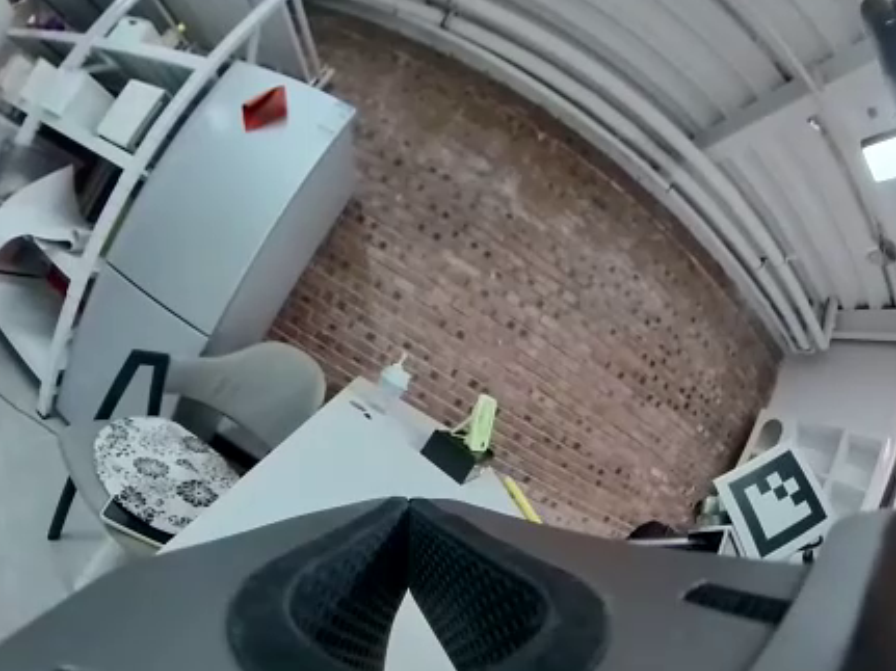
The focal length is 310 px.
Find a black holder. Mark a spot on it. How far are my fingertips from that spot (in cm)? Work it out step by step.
Where the fingertips would meet: at (426, 491), depth: about 11.0 cm
Black holder: at (448, 449), depth: about 79.6 cm
Ahead = object depth - fingertip depth = 79.6 - 11.0 = 68.6 cm
Right of the fingertips: about 10.6 cm
Down from the fingertips: about 21.7 cm
Distance = sqrt(ahead^2 + right^2 + down^2) = sqrt(68.6^2 + 10.6^2 + 21.7^2) = 72.7 cm
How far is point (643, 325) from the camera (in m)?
1.576
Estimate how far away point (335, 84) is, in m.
1.414
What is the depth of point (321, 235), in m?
1.337
